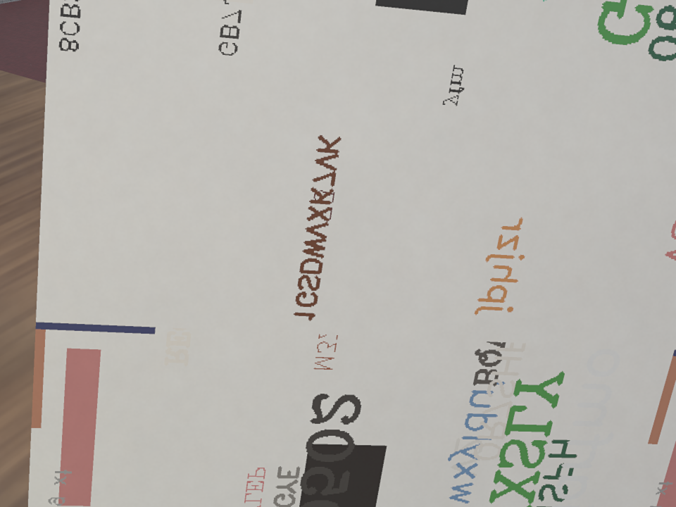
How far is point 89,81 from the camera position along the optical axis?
0.20m

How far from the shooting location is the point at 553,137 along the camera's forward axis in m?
0.22

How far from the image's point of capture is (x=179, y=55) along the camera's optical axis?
7.89 inches

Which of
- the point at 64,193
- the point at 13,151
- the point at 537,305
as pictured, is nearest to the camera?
the point at 64,193

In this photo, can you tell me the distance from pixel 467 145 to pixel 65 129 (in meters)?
0.07

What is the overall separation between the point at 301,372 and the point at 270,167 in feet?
0.14

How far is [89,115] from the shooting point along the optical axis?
0.20 m

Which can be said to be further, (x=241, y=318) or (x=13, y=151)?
(x=13, y=151)

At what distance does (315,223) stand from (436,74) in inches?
1.33

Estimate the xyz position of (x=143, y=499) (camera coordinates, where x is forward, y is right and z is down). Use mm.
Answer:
(236, -38, 48)

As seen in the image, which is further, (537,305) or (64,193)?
(537,305)

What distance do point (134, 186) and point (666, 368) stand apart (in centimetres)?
11.2

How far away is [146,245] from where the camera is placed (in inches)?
8.42

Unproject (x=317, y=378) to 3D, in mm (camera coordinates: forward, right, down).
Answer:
(231, -4, 24)

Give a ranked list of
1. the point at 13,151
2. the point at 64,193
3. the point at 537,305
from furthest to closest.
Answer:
the point at 13,151
the point at 537,305
the point at 64,193

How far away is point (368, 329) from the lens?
0.23m

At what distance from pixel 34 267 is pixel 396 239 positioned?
292 millimetres

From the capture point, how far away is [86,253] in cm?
21.3

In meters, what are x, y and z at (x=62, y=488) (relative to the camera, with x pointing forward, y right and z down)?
(0.232, -0.052, 0.045)

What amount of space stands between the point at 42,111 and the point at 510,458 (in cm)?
46.5

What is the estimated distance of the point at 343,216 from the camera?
21.8 cm

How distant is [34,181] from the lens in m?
0.56

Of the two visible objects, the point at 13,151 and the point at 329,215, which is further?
the point at 13,151
